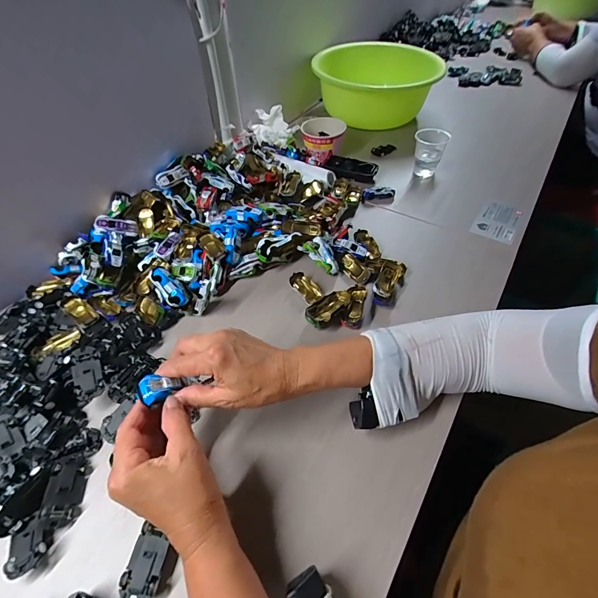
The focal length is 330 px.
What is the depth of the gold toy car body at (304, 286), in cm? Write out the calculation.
Edges: (293, 273), (318, 300)
Real span ≈ 5.6 cm
Span in pixels = √((318 - 293)² + (300 - 273)²) = 37 px
Depth = focal length × real span / span in pixels = 330 × 5.6 / 37 = 49.9 cm
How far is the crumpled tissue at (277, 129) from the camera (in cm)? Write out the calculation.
Edges: (248, 127), (298, 127)
Real span ≈ 11.1 cm
Span in pixels = 298 - 248 = 50 px
Depth = focal length × real span / span in pixels = 330 × 11.1 / 50 = 73.3 cm
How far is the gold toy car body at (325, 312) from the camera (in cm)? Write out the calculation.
Edges: (309, 323), (347, 291)
Real span ≈ 7.0 cm
Span in pixels = √((347 - 309)² + (323 - 291)²) = 50 px
Depth = focal length × real span / span in pixels = 330 × 7.0 / 50 = 46.2 cm
